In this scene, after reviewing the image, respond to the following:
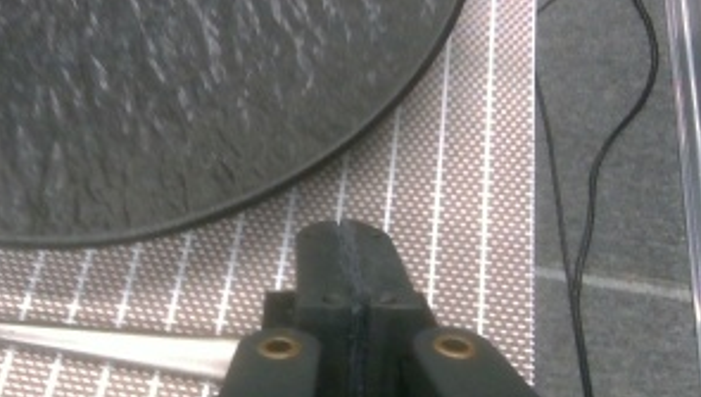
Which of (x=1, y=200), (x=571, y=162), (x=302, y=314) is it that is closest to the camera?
(x=302, y=314)

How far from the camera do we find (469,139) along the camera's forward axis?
0.495 feet

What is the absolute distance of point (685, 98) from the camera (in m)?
1.03

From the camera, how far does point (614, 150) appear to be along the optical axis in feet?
3.21

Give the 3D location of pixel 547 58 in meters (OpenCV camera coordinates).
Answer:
(0.378, -0.270, 1.064)

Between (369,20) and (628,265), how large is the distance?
2.947 ft

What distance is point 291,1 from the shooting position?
14.7 cm

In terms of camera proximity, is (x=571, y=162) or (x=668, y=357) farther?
(x=571, y=162)

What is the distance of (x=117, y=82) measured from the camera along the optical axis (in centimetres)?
13.5

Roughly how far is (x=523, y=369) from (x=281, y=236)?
6.9cm

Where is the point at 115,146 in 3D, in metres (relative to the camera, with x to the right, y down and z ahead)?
(-0.059, -0.013, 0.124)

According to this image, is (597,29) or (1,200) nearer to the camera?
(1,200)

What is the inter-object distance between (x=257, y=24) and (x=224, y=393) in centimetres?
11.1

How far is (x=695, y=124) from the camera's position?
101.1cm

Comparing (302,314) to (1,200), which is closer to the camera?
(302,314)

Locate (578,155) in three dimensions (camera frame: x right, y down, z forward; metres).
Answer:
(0.407, -0.075, 0.986)

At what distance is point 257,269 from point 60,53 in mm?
82

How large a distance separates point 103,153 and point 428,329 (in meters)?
0.09

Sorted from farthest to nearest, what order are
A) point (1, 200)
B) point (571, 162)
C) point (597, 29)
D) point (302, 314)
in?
point (597, 29), point (571, 162), point (1, 200), point (302, 314)

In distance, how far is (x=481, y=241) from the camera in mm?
140

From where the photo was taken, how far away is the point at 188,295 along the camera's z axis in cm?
12.8

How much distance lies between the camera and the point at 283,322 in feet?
0.27

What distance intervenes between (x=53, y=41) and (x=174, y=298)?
0.08 metres
